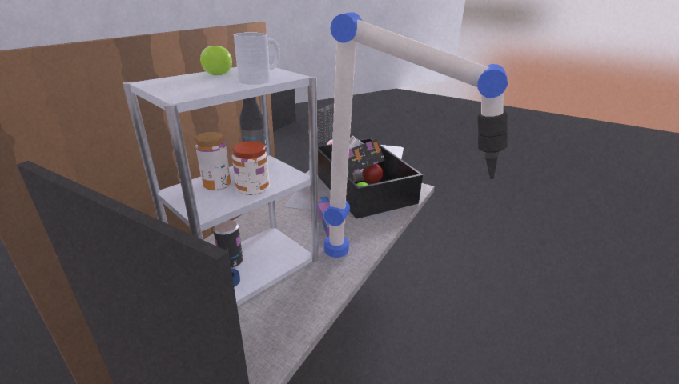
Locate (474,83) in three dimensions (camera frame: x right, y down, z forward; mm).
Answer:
(281, -226, 786)

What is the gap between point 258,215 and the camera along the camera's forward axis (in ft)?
4.28

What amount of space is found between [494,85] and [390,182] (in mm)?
572

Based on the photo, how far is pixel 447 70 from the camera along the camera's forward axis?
0.79 m

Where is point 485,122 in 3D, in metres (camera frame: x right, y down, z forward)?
(0.312, -0.148, 0.806)

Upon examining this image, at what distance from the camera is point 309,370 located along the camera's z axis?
1.66 m

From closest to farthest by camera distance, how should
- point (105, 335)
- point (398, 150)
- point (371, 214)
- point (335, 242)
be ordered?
point (105, 335)
point (335, 242)
point (371, 214)
point (398, 150)

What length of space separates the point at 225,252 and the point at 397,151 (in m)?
1.41

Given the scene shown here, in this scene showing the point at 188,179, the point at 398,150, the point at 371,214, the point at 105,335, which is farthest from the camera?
the point at 398,150

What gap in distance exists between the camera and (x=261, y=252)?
1104mm

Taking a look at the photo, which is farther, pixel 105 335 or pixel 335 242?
pixel 335 242

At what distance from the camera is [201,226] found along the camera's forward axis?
0.78 m

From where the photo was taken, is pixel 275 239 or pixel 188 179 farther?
pixel 275 239

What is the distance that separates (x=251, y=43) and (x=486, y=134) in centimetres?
52.5

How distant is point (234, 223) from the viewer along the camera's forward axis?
39.99 inches

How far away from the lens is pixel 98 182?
117.2 cm

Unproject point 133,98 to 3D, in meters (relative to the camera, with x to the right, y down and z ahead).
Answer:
(-0.424, -0.194, 0.776)

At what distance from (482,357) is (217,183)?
1.49 m

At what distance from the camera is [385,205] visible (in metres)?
1.32

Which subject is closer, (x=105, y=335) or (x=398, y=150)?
(x=105, y=335)

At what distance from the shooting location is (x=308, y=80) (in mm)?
842

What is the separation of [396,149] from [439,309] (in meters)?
0.87

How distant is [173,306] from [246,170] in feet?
1.11
